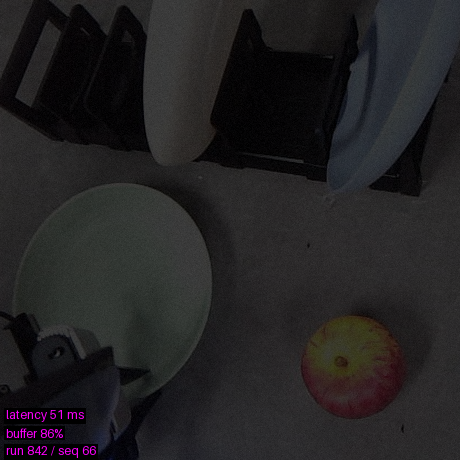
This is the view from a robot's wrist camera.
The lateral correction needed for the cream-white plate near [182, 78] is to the left.
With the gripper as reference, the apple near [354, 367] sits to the right.
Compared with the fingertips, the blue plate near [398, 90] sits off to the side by 0.057 m right.
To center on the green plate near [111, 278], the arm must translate left.
